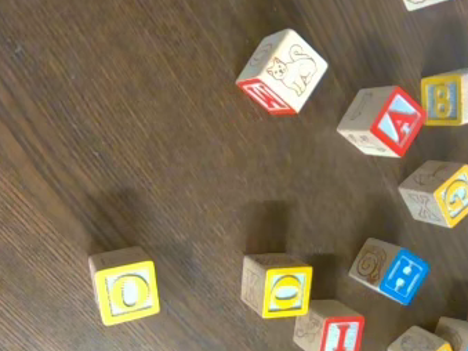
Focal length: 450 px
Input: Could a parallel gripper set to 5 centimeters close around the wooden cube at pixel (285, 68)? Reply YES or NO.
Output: YES
